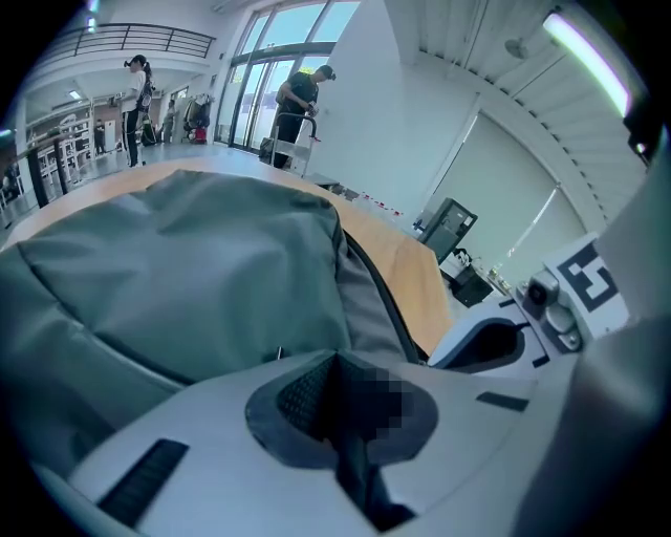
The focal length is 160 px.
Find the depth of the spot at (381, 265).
31.9 cm
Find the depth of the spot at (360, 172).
223.0 cm
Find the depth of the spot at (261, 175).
48.7 cm
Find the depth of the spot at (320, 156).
232.8 cm
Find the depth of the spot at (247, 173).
47.0 cm
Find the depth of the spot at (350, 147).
208.3 cm
